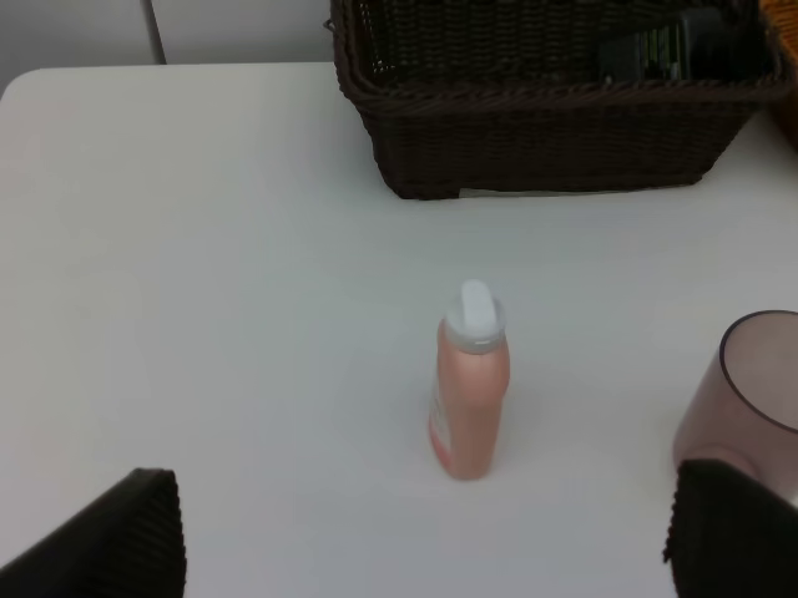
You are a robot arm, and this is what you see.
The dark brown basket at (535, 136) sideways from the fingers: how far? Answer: 0.082 meters to the right.
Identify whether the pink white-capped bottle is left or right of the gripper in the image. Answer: Right.
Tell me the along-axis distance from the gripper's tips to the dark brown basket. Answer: 0.384 meters.
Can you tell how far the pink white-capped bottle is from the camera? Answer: 0.346 meters.
